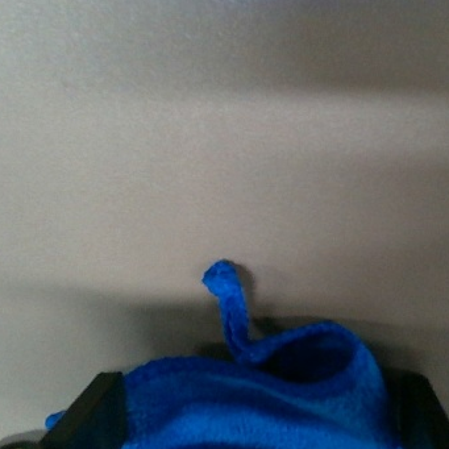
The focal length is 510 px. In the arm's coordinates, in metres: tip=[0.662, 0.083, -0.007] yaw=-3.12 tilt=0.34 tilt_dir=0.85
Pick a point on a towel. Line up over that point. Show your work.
Towel: at (281, 432)
Going straight down, the gripper lands at: (267, 390)
Error right in the image ~ 0.011 m
Error up in the image ~ 0.011 m, ignoring height (the point only appears below the landing spot because of the viewpoint)
Image right, in the arm's axes = (cos(yaw), sin(yaw)) = (cos(-3.12), sin(-3.12)) = (-1.000, -0.022)
Image up, in the arm's axes = (-sin(yaw), cos(yaw)) = (0.022, -1.000)
Move = error right * image right + error up * image up = 0.011 * (-1.000, -0.022) + 0.011 * (0.022, -1.000) = (-0.011, -0.011) m
Target = tip + move = (0.662, 0.083) + (-0.011, -0.011) = (0.651, 0.072) m
Length of the move = sqrt((-0.011)**2 + (-0.011)**2) = 0.016 m
Lined up before moving (within 0.02 m)? 0.016 < 0.02, so yes
